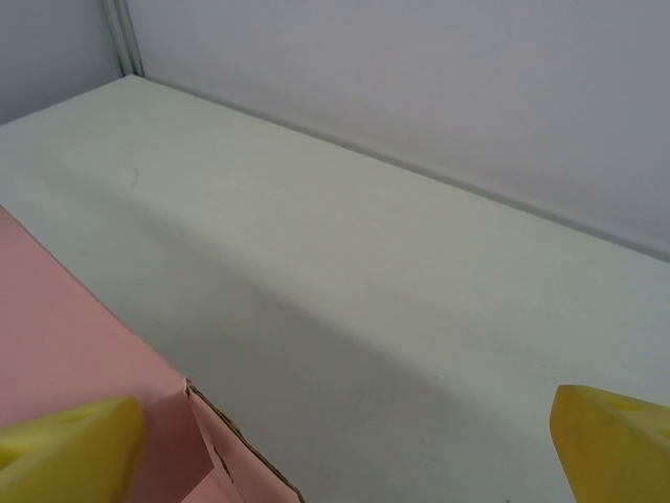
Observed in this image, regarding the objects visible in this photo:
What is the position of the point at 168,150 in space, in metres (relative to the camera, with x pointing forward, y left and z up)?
(0.521, 0.217, 0.129)

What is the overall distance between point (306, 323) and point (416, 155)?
0.951 feet

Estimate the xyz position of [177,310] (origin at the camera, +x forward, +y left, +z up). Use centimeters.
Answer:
(35.4, 13.9, -5.2)

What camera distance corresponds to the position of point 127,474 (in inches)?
3.52

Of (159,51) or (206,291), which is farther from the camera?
(159,51)

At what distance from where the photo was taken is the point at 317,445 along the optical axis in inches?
11.25

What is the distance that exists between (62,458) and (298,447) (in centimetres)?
23.8

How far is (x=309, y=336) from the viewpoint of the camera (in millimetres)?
346

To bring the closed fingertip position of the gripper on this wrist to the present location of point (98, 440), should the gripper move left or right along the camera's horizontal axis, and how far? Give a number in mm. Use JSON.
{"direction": "left", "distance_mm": 48}

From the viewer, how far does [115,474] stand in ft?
0.278

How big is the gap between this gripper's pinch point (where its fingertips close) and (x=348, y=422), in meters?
0.224

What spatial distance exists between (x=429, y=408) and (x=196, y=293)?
221mm

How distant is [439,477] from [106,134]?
54.9cm

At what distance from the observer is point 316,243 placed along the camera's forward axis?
425 mm

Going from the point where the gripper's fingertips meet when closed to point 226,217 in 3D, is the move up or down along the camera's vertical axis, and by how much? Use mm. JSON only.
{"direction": "up", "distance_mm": 72}

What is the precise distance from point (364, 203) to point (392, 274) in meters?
0.107

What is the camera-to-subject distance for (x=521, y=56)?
406 mm

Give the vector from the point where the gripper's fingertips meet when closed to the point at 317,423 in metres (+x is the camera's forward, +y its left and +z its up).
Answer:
(0.203, 0.015, -0.090)

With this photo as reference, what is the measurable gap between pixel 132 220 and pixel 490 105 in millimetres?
406

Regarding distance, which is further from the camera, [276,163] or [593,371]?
[276,163]

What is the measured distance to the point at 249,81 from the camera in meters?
0.592

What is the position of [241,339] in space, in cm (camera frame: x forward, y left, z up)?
(34.0, 8.0, -7.3)

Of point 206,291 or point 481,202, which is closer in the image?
point 206,291

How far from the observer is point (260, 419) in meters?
0.295

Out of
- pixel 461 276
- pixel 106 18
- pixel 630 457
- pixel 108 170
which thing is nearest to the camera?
pixel 630 457

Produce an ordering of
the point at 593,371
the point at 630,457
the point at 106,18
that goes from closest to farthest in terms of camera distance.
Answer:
1. the point at 630,457
2. the point at 593,371
3. the point at 106,18

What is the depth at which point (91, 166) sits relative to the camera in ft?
1.596
